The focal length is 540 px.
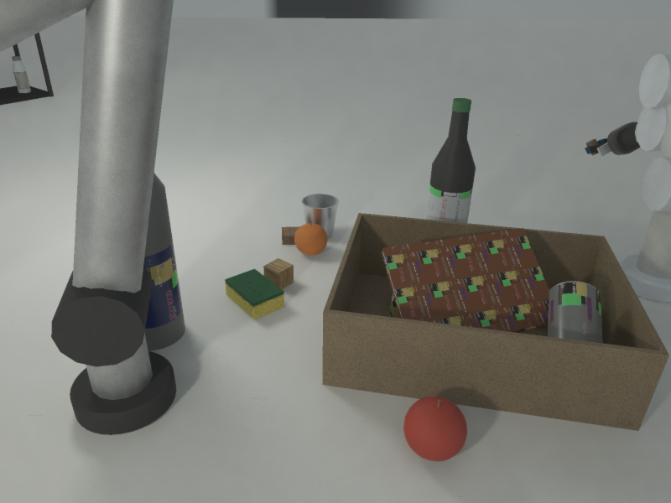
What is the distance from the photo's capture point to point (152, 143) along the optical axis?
0.534 m

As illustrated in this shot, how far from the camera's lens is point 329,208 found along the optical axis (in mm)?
1052

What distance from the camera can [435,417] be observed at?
59.5 cm

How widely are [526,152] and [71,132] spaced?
4.618 ft

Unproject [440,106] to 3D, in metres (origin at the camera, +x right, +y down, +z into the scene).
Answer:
(0.406, -0.557, 2.077)

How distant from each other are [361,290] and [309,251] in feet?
0.473

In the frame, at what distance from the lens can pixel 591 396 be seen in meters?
0.656

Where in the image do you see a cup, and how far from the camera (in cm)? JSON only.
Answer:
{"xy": [320, 214], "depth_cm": 105.5}

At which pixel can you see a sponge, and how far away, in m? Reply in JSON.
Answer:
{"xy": [254, 293], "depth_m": 0.861}

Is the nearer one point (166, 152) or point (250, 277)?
point (250, 277)

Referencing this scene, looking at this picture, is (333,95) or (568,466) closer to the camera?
(568,466)

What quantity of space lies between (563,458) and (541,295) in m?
0.235

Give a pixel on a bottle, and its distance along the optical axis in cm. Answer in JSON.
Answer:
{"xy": [453, 170], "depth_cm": 91.9}

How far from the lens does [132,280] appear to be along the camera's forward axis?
1.946 ft

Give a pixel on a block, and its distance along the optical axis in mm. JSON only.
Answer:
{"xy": [288, 235], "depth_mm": 1069}

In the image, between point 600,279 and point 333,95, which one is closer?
point 600,279

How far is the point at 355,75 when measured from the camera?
2574 millimetres

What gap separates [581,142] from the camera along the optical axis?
5.592ft

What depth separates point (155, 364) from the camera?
70.7 centimetres

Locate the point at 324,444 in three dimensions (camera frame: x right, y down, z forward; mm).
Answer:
(-13, 229, 640)

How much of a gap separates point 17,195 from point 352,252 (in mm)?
887
